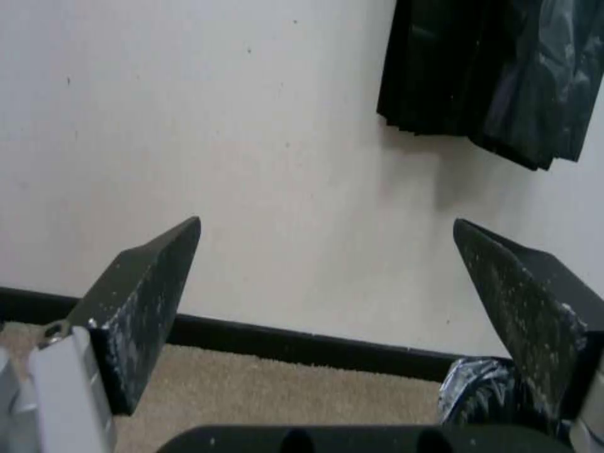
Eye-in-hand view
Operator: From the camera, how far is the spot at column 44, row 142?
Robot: ~19.3 inches.
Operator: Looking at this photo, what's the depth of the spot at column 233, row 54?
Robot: ~18.2 inches.
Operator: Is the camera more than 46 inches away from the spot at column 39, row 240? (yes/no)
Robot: No.
